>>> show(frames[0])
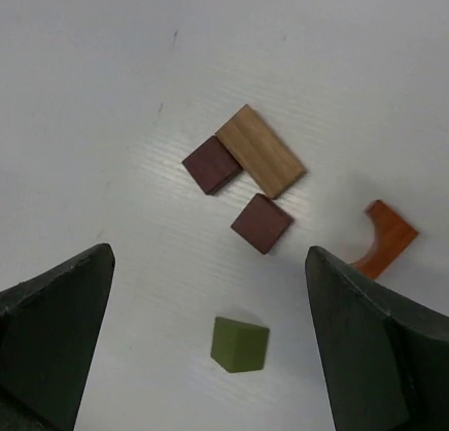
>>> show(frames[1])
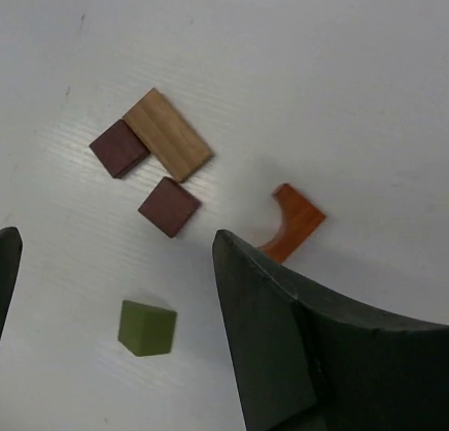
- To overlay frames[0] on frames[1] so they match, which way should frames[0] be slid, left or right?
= left
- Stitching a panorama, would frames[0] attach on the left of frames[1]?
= yes
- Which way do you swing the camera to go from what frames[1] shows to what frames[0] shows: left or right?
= left
